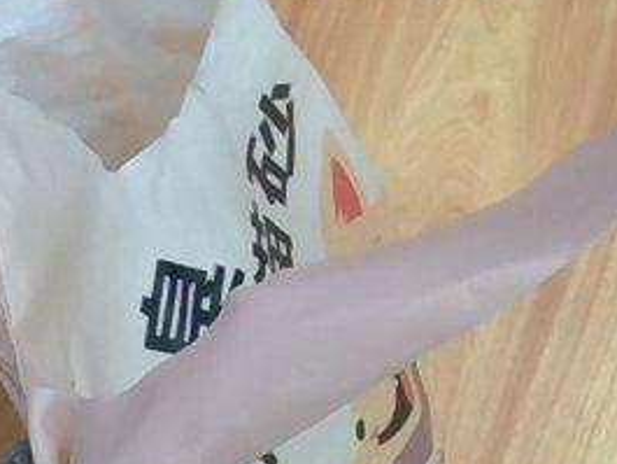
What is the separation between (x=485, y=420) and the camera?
1.311 feet

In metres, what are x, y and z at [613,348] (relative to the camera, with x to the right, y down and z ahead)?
(0.110, 0.045, 0.409)

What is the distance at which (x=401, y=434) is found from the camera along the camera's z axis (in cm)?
30.4

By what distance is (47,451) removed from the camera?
11.2 cm

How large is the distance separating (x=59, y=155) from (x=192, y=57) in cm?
5.3

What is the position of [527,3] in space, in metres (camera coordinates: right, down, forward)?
(0.084, -0.091, 0.453)

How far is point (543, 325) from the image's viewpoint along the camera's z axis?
411mm

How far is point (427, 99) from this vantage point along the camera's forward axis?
0.440 m

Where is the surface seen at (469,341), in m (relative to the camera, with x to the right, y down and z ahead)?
(0.059, 0.043, 0.409)

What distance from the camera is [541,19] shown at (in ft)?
1.478

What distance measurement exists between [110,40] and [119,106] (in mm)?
12

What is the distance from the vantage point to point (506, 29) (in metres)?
0.449

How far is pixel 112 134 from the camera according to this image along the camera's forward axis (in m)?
0.182

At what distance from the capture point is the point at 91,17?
0.183m
